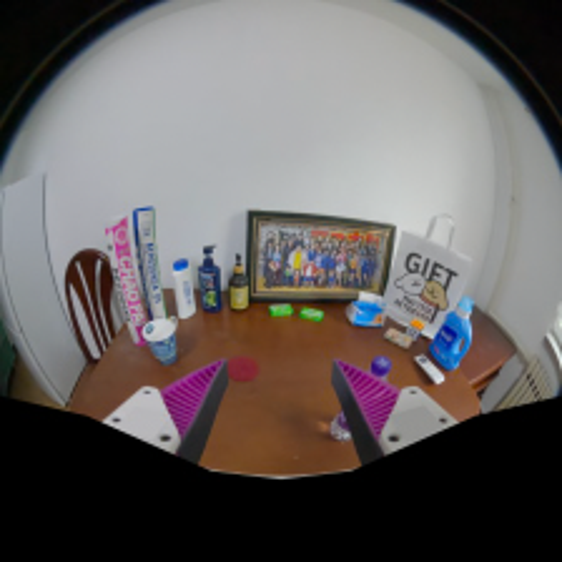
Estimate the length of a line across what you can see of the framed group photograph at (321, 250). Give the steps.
Actual size ≈ 32.9 cm
Edge pixels: (321, 217), (321, 299)
Size in the image = 299 - 217 = 82 px
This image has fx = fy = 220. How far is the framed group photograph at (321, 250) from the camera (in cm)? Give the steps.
Distance from the camera = focal length × actual size / size in the image = 220 × 32.9 / 82 = 88.3 cm
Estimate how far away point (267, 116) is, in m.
0.646
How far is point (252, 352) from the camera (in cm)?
60.9
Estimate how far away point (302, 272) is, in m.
0.851
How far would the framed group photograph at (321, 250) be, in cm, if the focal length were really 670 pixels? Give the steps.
Distance from the camera = focal length × actual size / size in the image = 670 × 32.9 / 82 = 268.8 cm
